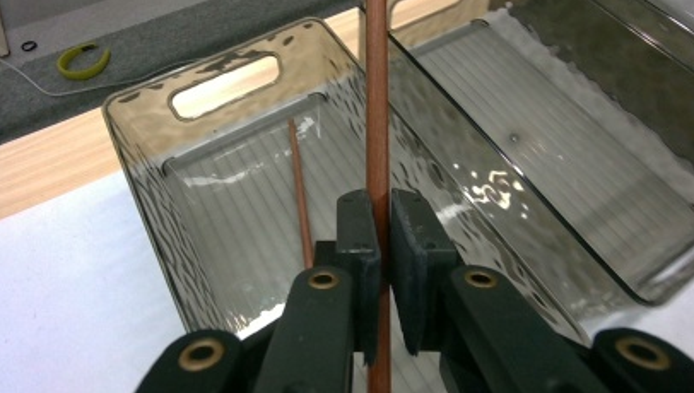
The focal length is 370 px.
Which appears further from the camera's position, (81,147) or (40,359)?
(81,147)

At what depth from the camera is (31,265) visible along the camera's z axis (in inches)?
10.22

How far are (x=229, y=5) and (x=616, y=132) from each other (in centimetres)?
143.7

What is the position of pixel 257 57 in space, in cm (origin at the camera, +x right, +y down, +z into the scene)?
(-6.4, -9.9, 26.4)

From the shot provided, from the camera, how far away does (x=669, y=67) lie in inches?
9.73

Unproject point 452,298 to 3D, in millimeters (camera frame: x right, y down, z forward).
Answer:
(19, 19, 68)

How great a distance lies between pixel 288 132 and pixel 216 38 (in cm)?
120.0

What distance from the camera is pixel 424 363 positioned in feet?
0.75

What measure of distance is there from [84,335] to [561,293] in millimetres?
300

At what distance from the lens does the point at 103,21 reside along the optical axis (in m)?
1.35

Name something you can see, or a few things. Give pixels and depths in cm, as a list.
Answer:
- chopstick (378, 99): 9.3 cm

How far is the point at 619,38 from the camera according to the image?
0.27m

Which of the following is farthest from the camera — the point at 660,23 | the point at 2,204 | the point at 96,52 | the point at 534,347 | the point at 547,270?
the point at 96,52

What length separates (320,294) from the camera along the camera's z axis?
6.5cm

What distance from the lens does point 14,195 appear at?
0.980 ft

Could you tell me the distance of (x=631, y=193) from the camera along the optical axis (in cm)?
28.0

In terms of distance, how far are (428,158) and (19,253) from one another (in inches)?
11.47

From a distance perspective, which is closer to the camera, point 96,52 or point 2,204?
point 2,204
